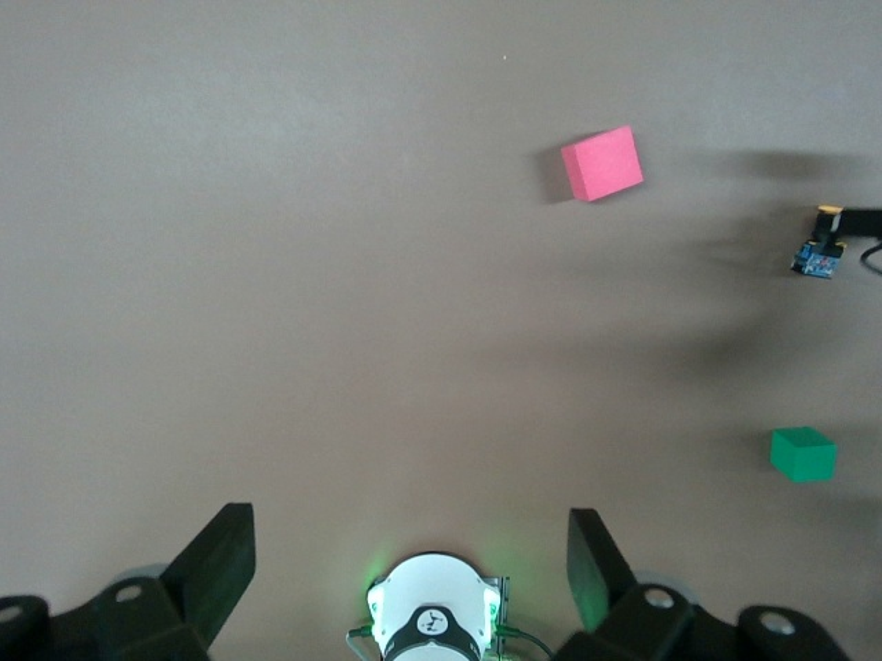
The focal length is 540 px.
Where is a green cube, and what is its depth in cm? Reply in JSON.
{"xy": [804, 453], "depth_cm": 65.3}
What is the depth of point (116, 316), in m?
0.645
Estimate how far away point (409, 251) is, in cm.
62.6
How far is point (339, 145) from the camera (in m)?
0.592
